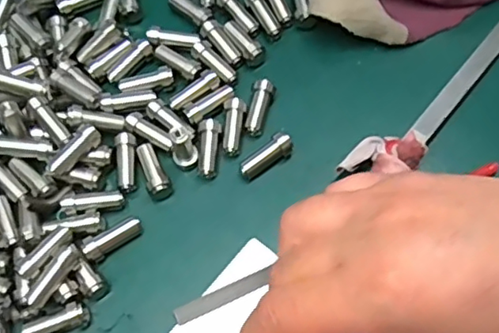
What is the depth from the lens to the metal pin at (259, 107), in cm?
28.4
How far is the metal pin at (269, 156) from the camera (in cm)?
27.3
